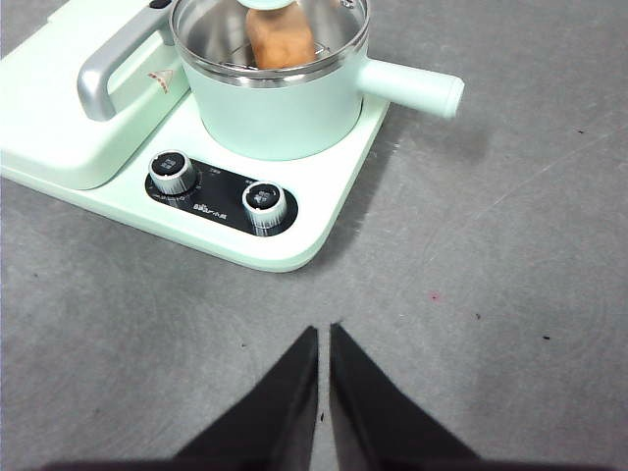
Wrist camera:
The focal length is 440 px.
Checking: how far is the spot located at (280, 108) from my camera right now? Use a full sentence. The spot located at (280, 108) is at a depth of 0.336 m.
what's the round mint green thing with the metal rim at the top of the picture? a cooking pot with a side handle
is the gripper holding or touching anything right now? no, nothing
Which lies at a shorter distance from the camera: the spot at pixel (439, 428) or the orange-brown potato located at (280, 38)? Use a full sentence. Checking the spot at pixel (439, 428) against the orange-brown potato located at (280, 38), the one with less depth is the spot at pixel (439, 428).
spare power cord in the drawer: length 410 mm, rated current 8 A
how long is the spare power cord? The spare power cord is 410 mm long.
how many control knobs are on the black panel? There are two knobs on the panel.
